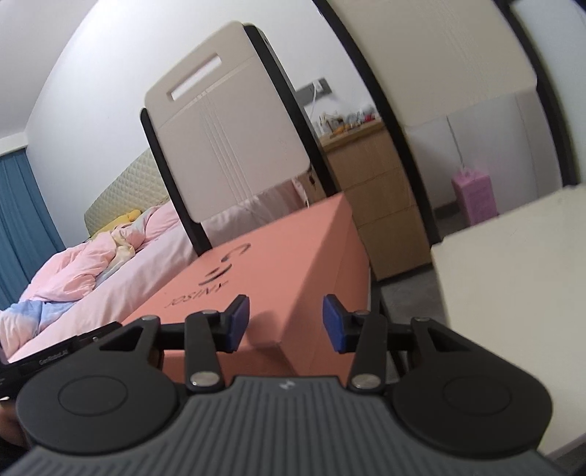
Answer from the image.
Input: Is the spot at <325, 29> or is the spot at <169, 77> the farther one from the camera?
Output: the spot at <325, 29>
Input: From the camera, how far is the spot at <351, 146> (centimetres)? Round it. Say it as you would aloud.
Output: eighty-six centimetres
Input: What depth does the camera see the spot at <332, 129> at (centimetres)? Round it. Say it as you would aloud.
Output: one hundred twenty-one centimetres
Input: What depth would a depth sensor at the camera report for the spot at <141, 176> (centimetres)? Round it. Say it as you would aloud.
Output: one hundred fifty-five centimetres
Input: Between the spot at <411, 266> and the spot at <210, 101>, which is at greater depth?
Output: the spot at <411, 266>
Input: How far are the spot at <169, 77> and the spot at <210, 101> from each other (centimetres)? Round it. Say it as you would aloud.
Output: fourteen centimetres
